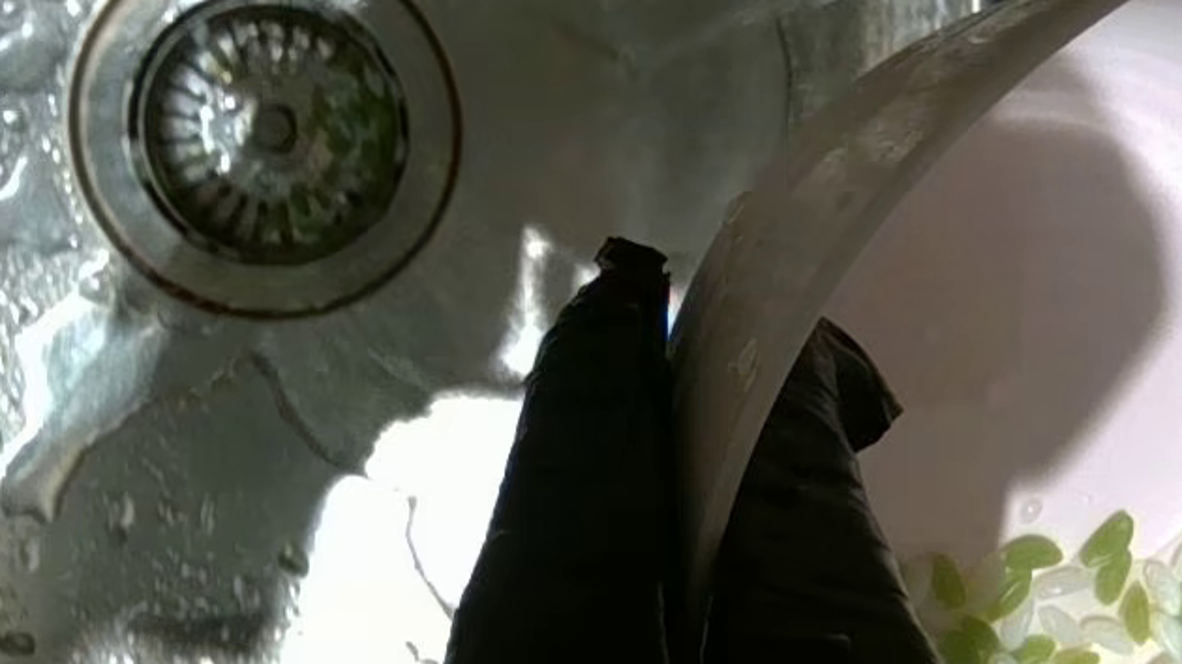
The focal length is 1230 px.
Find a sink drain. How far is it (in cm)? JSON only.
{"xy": [259, 79], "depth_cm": 37.3}
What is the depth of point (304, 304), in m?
0.387
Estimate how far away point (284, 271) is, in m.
0.384
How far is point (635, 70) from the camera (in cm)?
38.6
